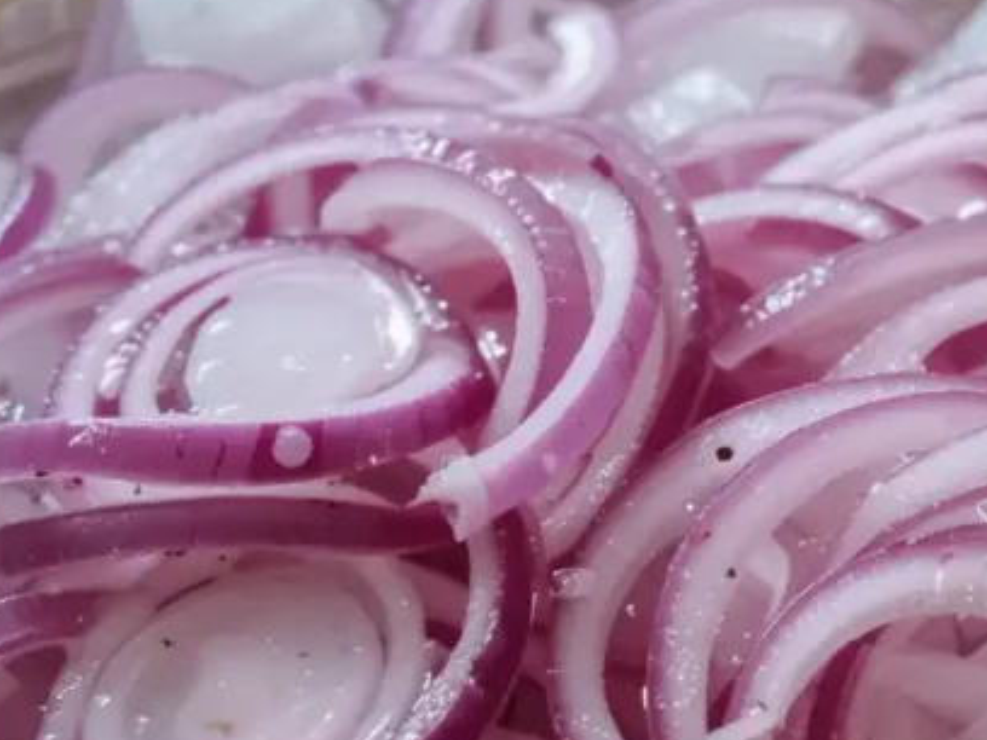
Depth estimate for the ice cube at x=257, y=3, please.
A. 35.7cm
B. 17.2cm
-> A
